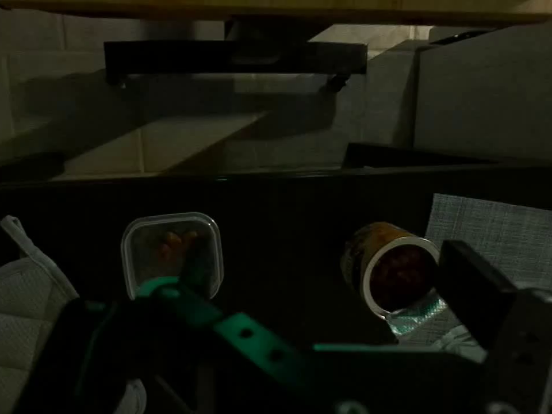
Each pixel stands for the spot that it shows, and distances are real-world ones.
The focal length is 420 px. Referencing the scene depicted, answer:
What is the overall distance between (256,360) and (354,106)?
1215 millimetres

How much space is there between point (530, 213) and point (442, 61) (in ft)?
2.52

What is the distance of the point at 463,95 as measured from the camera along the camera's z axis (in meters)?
1.05

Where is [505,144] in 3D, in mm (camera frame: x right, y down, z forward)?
(472, -130, 915)

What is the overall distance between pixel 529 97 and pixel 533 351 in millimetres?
905

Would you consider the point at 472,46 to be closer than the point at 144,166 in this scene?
Yes

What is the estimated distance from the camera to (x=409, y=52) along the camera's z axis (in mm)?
1233

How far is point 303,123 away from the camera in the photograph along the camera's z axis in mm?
1211

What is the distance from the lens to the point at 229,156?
46.70 inches

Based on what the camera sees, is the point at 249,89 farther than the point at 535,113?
Yes

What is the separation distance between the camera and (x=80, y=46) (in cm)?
105.0

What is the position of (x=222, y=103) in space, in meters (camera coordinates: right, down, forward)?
(-0.148, -0.286, 1.152)

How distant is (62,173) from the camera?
107.5 centimetres

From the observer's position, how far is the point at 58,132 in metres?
1.08

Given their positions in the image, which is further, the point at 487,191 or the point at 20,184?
the point at 487,191

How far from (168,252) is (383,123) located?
3.274ft

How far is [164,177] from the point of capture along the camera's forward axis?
0.40m

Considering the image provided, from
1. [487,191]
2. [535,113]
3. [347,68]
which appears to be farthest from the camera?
[347,68]

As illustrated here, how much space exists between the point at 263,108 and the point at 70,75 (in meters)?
0.52

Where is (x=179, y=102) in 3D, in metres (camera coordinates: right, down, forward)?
(-0.264, -0.285, 1.128)

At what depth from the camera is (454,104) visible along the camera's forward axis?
42.86 inches

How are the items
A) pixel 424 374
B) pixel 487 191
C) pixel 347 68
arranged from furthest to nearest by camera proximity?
pixel 347 68 → pixel 487 191 → pixel 424 374

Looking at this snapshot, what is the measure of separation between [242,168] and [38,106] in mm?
562
